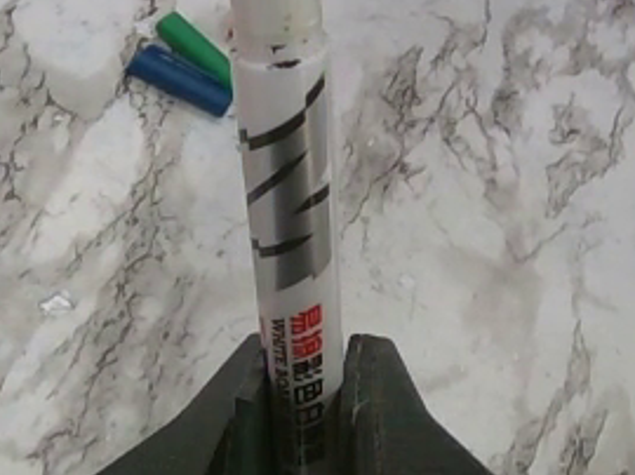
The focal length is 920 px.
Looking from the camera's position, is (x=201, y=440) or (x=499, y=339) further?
(x=499, y=339)

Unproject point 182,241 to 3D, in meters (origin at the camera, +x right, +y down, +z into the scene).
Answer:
(-0.051, 0.001, 0.352)

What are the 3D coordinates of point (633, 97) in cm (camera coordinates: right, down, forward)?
(16.8, -7.4, 48.2)

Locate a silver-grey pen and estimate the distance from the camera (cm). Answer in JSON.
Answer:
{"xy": [276, 116], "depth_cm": 9.0}

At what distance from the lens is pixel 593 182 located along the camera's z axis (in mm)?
449

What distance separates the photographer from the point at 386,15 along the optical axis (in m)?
0.433

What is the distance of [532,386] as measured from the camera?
1.283 ft

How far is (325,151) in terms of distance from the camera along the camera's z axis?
0.095 m

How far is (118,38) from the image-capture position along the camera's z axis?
373 mm

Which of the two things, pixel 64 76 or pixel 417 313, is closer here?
pixel 64 76

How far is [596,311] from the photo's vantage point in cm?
42.1

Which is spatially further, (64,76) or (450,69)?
(450,69)

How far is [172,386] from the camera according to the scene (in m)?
0.331

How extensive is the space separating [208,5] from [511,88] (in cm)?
15.4

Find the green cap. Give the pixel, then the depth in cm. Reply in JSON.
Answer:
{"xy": [191, 45], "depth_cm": 37.4}

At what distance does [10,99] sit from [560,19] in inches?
11.21

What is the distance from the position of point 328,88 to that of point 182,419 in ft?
0.139

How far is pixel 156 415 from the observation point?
32.5cm

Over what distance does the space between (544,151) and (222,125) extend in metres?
0.163
